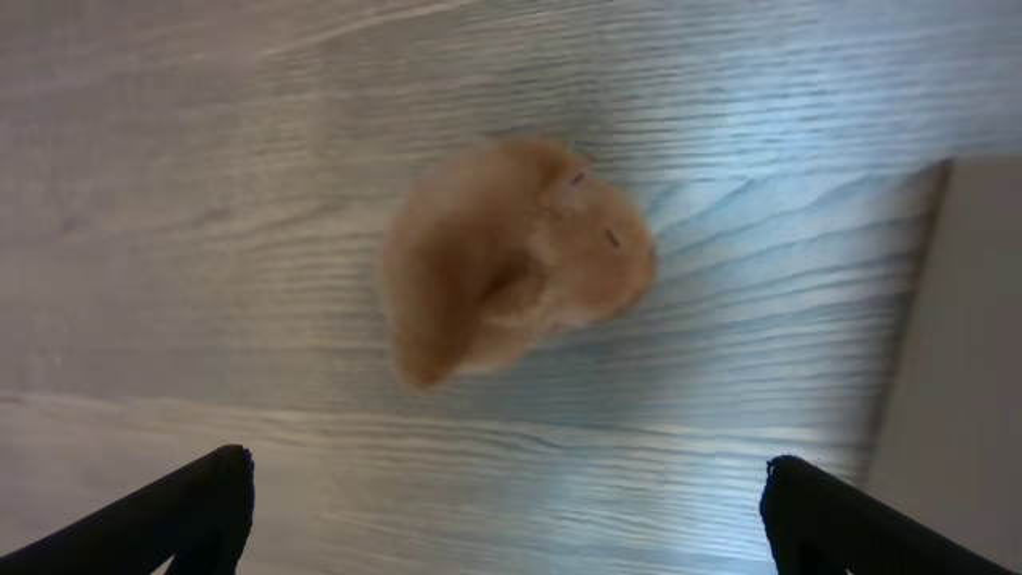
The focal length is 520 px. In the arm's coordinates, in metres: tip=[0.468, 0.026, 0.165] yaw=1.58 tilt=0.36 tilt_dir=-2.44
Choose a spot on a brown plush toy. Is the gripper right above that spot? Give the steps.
Brown plush toy: pixel (511, 262)
Where the gripper would land: (577, 323)
Error right in the picture ≈ -0.025 m
Error up in the picture ≈ 0.024 m
Picture right, in the arm's axes = (cos(yaw), sin(yaw)) = (cos(1.58), sin(1.58)) = (-0.009, 1.000)
Picture up, in the arm's axes = (-sin(yaw), cos(yaw)) = (-1.000, -0.009)
Move = error right × picture right + error up × picture up = -0.025 × (-0.009, 1.000) + 0.024 × (-1.000, -0.009) = (-0.024, -0.025) m
New position = tip + move = (0.468, 0.026) + (-0.024, -0.025) = (0.444, 0.001) m
Distance to move = √((-0.024)² + (-0.025)²) = 0.035 m
Lined up (within 0.02 m)? 0.035 ≥ 0.02, so no
